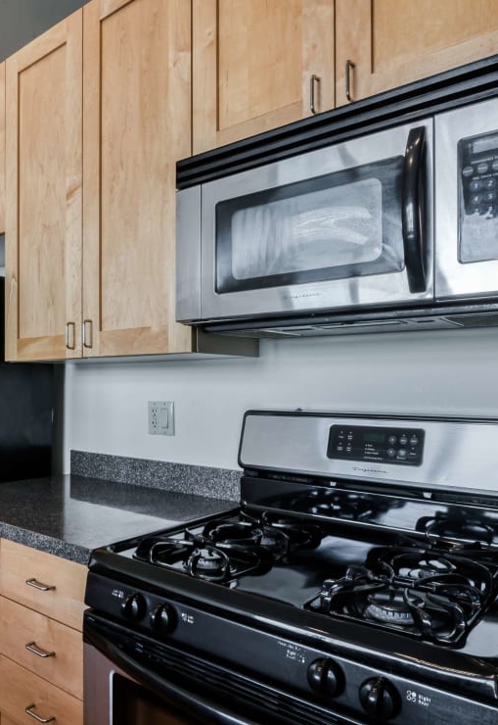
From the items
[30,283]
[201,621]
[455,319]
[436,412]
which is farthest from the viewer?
[30,283]

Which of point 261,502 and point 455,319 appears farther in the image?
point 261,502

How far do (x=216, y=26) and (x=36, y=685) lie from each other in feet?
5.33

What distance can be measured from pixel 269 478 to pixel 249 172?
2.50ft

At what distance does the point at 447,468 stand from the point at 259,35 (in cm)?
105

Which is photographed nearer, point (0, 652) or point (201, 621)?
point (201, 621)

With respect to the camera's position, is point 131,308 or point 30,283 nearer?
point 131,308

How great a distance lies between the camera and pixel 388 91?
1.08 m

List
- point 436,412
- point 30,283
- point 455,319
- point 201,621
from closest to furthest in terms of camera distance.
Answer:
point 201,621 < point 455,319 < point 436,412 < point 30,283

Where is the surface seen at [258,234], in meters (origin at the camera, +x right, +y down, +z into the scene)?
(0.02, -0.29, 1.29)

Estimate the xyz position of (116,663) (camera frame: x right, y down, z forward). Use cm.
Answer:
(-24, 55, 104)

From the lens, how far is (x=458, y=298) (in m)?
1.01

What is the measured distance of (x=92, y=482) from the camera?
80.3 inches

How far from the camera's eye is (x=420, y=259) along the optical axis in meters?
1.04

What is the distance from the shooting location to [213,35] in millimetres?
1391

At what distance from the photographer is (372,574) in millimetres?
998

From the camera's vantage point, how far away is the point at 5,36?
2.48 m

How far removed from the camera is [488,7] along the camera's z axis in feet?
3.23

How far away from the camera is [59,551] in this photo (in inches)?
50.9

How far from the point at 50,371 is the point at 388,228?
159cm

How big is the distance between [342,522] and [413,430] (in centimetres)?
27

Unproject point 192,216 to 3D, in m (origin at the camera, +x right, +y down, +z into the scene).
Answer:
(-0.14, -0.36, 1.42)

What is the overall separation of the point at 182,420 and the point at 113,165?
802 millimetres
